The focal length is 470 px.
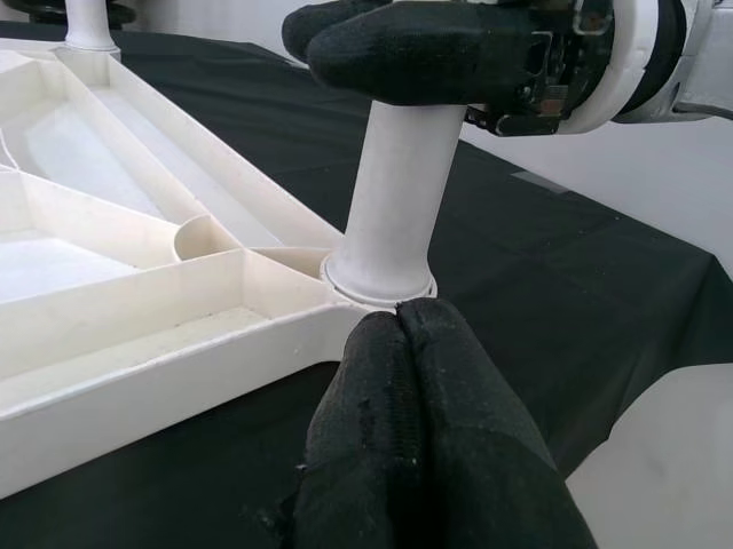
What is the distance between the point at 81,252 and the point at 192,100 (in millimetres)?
321

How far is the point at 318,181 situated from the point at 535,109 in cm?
24.1

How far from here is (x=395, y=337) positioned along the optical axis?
82 mm

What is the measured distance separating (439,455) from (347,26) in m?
0.124

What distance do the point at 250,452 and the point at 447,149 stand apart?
132mm

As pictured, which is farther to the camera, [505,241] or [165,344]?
[505,241]

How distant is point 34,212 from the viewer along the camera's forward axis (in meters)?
0.244

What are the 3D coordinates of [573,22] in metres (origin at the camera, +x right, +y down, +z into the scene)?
(0.067, -0.083, 0.154)

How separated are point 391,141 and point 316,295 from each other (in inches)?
2.90

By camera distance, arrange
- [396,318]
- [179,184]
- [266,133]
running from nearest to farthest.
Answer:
[396,318], [179,184], [266,133]

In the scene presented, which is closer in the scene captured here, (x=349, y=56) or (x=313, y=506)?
(x=313, y=506)

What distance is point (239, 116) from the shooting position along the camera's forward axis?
1.623ft

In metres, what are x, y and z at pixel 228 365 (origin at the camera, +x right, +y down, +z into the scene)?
(-0.051, 0.033, 0.166)

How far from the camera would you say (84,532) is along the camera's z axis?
0.134m

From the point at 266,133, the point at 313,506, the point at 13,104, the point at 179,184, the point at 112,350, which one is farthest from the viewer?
the point at 266,133

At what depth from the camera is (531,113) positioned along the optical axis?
0.556 feet

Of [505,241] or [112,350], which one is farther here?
[505,241]

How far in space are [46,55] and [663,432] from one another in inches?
29.10

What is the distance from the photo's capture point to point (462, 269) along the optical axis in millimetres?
313

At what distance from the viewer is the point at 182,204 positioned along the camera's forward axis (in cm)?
26.7

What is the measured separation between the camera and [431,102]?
0.151 meters

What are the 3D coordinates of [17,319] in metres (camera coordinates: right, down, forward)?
(-0.124, 0.017, 0.162)

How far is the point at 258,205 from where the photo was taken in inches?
11.87
